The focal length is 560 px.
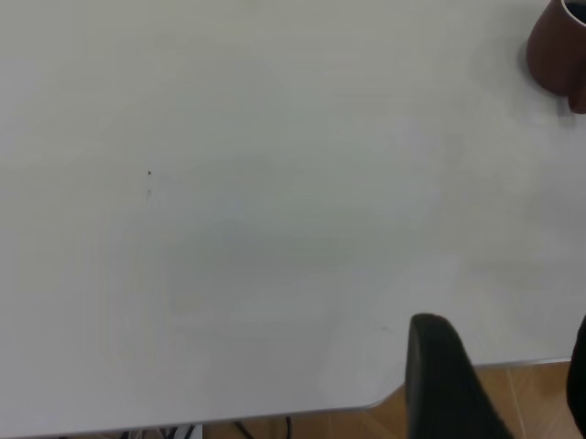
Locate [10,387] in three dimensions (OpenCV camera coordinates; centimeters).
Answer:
(-23.5, 13.1, 46.0)

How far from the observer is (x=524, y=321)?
0.478m

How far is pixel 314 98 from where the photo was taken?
581 millimetres

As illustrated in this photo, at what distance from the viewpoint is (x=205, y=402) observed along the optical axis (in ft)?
1.487

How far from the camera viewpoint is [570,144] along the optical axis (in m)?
0.553

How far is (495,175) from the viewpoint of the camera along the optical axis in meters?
0.539

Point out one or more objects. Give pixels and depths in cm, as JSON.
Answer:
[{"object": "red cup", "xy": [557, 46], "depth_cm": 53.7}]

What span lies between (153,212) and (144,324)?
0.350ft

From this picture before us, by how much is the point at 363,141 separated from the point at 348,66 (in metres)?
0.095

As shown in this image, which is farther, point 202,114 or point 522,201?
point 202,114

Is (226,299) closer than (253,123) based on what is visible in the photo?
Yes

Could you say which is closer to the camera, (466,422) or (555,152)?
(466,422)

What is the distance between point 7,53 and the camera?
0.610m

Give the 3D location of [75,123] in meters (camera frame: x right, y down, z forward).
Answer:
(-0.225, -0.103, 0.570)

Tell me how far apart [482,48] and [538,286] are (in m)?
0.268

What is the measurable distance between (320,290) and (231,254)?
8.7cm

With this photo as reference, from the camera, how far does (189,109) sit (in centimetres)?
57.6

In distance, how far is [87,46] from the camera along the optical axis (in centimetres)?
61.3
